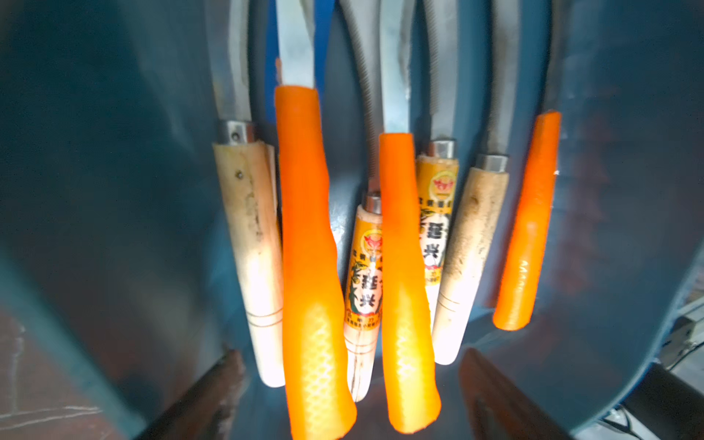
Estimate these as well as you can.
Prompt: Which side of the orange handle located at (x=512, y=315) would I tap, right or left as seen in the image, to move it farther from the orange-handled sickle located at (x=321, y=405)?
a) left
b) right
Response: a

Prompt: Pushing the orange handle in a straight line until it touches the orange-handled sickle: which way does the orange handle travel in the camera's view, right or left?
a) right
b) left
Response: b

Prompt: Would the orange handle need a longer hook than the orange-handled sickle to pull it in to the camera?
a) no
b) yes
Response: b

Prompt: Compared with the orange-handled sickle, does the orange handle have more room between it and the photo's top edge?
a) no
b) yes
Response: a

Prompt: With +z pointing forward from the camera, does the orange handle have the greater z coordinate compared with the orange-handled sickle?
a) no
b) yes
Response: b

Prompt: If this image were a map with north pointing up, which of the orange-handled sickle or the orange handle would lie further north?
a) the orange handle
b) the orange-handled sickle
Response: a

